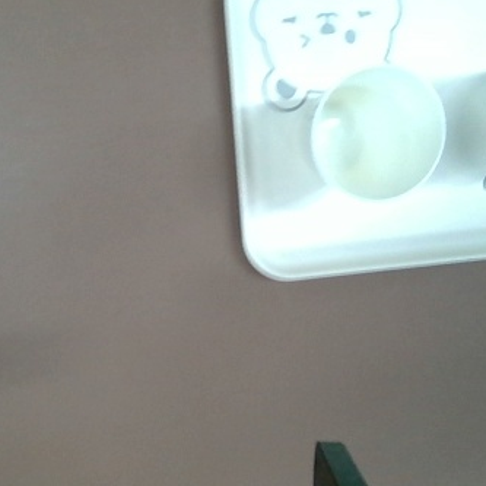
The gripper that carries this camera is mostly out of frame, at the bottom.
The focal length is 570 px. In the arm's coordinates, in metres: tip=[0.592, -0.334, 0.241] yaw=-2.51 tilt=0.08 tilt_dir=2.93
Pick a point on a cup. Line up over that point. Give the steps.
Cup: at (380, 121)
Going straight down, the gripper lands at: (149, 293)
Error right in the image ≈ 0.163 m
Error up in the image ≈ 0.119 m
Image right, in the arm's axes = (cos(yaw), sin(yaw)) = (cos(-2.51), sin(-2.51)) = (-0.807, -0.590)
Image up, in the arm's axes = (-sin(yaw), cos(yaw)) = (0.590, -0.807)
Move = error right * image right + error up * image up = 0.163 * (-0.807, -0.590) + 0.119 * (0.590, -0.807) = (-0.061, -0.192) m
Goal = tip + move = (0.592, -0.334) + (-0.061, -0.192) = (0.531, -0.526) m
Distance to move = sqrt((-0.061)^2 + (-0.192)^2) = 0.201 m
Lined up already (within 0.02 m)? 0.201 >= 0.02, so no
